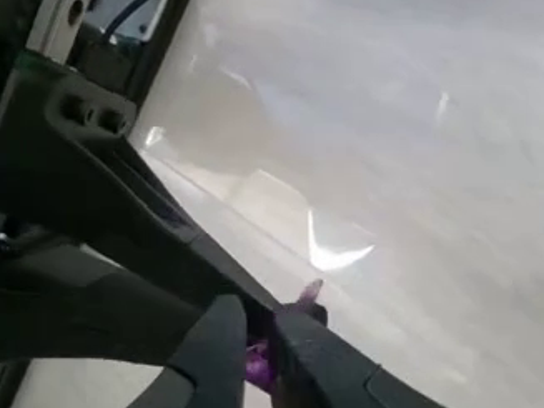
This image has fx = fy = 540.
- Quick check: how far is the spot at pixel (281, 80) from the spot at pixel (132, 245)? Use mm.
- 264 mm.
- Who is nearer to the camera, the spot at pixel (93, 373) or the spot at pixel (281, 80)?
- The spot at pixel (281, 80).
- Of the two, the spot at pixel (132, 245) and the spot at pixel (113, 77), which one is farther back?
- The spot at pixel (113, 77).
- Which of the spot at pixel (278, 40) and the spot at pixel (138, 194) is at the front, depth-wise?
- The spot at pixel (138, 194).
